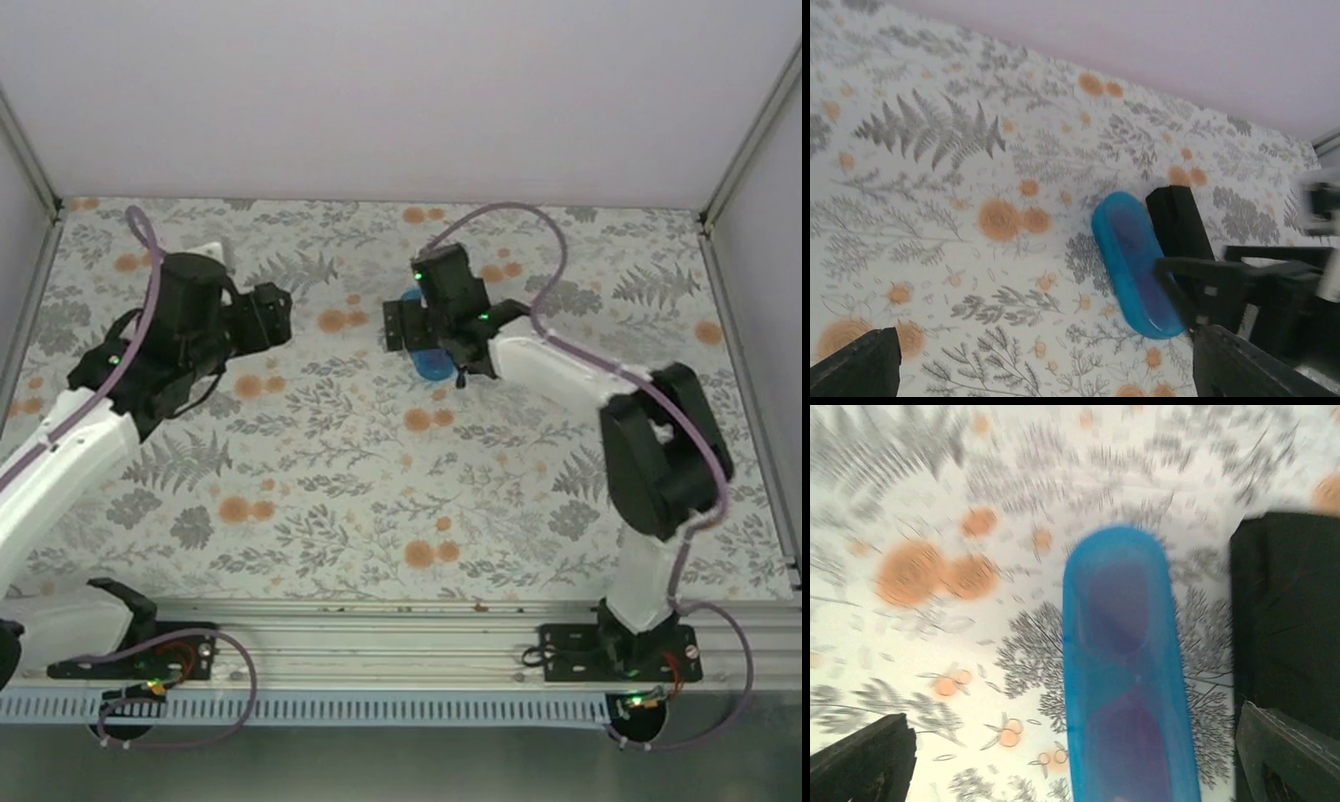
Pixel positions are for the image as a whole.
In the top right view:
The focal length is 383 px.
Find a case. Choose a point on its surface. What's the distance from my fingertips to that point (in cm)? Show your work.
Where the fingertips would meet: at (1046, 347), depth: about 9.5 cm
Case: at (1130, 259), depth: about 39.5 cm
Ahead = object depth - fingertip depth = 39.5 - 9.5 = 30.0 cm
Right of the fingertips: about 9.4 cm
Down from the fingertips: about 1.6 cm
Straight-line distance = sqrt(ahead^2 + right^2 + down^2) = sqrt(30.0^2 + 9.4^2 + 1.6^2) = 31.5 cm
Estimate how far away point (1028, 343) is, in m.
0.346
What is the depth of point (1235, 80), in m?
0.596
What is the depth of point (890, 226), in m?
0.340
